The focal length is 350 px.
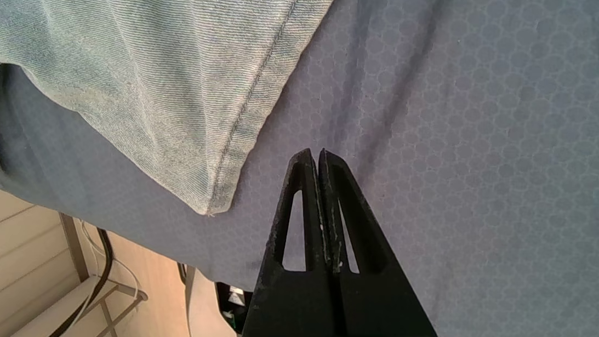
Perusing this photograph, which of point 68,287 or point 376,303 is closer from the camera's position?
point 376,303

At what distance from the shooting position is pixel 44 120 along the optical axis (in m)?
0.29

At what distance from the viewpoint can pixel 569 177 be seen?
0.16m

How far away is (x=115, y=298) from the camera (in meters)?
1.68

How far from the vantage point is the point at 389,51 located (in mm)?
165

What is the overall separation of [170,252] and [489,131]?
274 millimetres

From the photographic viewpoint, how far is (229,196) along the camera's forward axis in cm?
23.8

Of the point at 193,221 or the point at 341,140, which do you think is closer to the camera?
the point at 341,140

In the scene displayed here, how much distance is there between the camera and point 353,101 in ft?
0.59

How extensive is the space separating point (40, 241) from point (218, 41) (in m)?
1.64

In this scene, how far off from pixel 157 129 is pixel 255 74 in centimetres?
8.6

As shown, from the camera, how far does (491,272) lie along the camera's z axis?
18.8 centimetres

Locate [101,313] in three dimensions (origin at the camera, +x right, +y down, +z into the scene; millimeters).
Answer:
(-967, 706, 1704)

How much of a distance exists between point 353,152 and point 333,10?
0.237 ft

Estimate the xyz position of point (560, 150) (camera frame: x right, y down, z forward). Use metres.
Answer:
(0.113, -0.008, 0.156)

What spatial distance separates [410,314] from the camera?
0.235 feet

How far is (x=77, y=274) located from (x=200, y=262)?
1670 millimetres

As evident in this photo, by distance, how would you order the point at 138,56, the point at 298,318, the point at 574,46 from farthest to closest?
1. the point at 138,56
2. the point at 574,46
3. the point at 298,318

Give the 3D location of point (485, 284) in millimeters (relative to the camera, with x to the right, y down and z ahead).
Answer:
(98, 61, 191)

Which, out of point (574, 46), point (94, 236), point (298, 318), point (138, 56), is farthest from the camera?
point (94, 236)

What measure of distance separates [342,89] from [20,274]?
170.3 cm

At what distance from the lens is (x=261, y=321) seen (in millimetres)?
70

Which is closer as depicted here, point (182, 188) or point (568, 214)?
point (568, 214)
